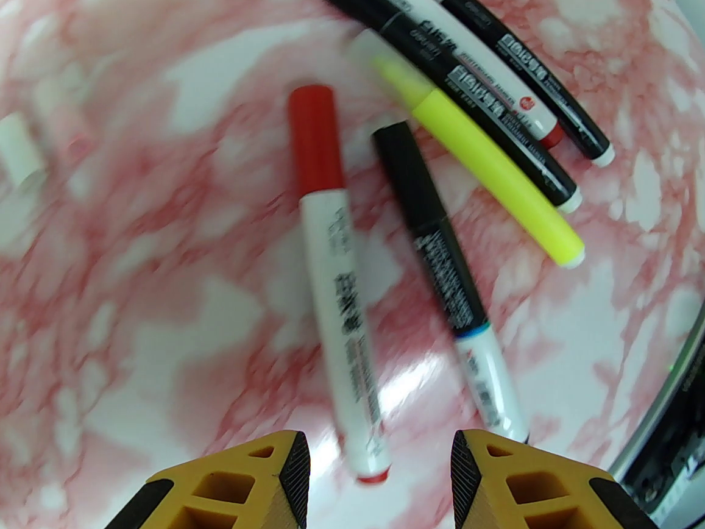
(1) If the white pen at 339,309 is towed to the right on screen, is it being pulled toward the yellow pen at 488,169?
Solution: yes
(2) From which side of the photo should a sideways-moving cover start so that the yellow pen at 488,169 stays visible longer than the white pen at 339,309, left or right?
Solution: left
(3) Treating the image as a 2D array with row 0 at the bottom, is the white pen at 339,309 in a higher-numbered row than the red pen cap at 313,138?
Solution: no
